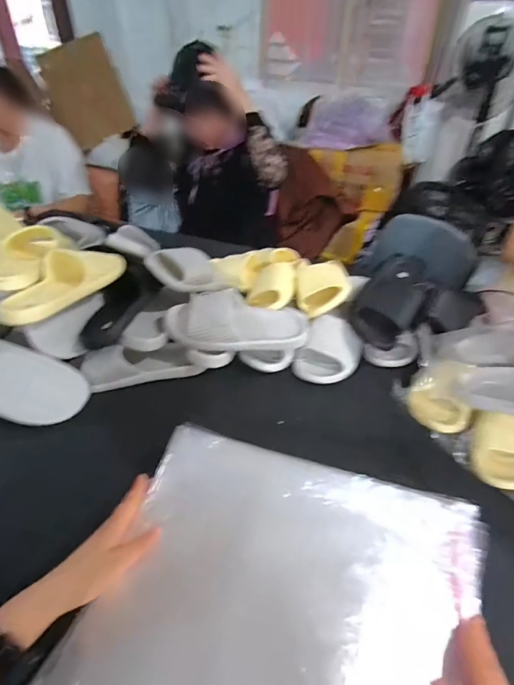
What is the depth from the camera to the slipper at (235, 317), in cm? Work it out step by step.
Opposite edges: (164, 318), (307, 322)
Real span across the view ~ 26.9 cm
Span in the image = sqrt((307 - 164)**2 + (322 - 318)**2) = 143 px
Focal length ~ 370 px
Depth = focal length * real span / span in the image = 370 * 26.9 / 143 = 69.6 cm
